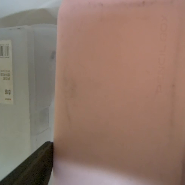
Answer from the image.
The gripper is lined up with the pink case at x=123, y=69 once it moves 7 mm right and 55 mm up.
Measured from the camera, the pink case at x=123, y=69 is 81 mm away.
